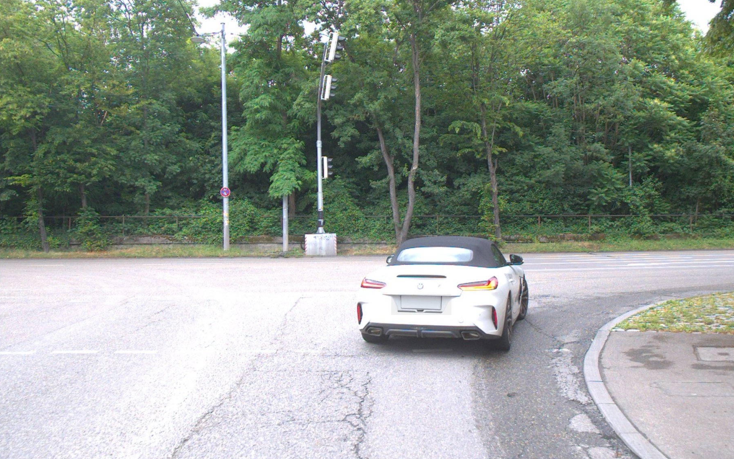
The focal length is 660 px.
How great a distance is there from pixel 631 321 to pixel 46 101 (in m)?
25.1

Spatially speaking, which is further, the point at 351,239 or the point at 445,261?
the point at 351,239

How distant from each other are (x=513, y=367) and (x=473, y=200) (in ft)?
83.1

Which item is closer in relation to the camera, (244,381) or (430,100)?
(244,381)

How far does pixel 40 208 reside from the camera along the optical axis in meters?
29.7

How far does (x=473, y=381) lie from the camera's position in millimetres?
6545

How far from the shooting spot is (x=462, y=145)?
1225 inches

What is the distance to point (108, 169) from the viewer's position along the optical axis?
2881cm

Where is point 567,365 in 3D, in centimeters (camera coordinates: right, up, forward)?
(220, -142, 720)

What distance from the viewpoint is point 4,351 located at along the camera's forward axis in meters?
7.98

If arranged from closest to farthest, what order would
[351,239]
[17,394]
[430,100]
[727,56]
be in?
[17,394], [727,56], [351,239], [430,100]

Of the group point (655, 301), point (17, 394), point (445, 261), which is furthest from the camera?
point (655, 301)

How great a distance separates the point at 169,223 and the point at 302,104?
28.4ft

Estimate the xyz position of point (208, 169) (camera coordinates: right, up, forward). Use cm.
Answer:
(-788, 282, 3256)

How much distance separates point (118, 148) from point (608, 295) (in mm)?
24094

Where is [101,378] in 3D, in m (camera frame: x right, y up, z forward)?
(-2.64, -1.42, 6.54)

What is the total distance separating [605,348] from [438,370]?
238 centimetres

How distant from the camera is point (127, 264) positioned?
25.5m

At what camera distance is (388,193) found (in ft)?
110

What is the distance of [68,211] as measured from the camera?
33.5 m

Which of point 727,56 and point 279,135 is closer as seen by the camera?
point 727,56

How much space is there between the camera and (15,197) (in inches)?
1205

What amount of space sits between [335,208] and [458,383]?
25.4m
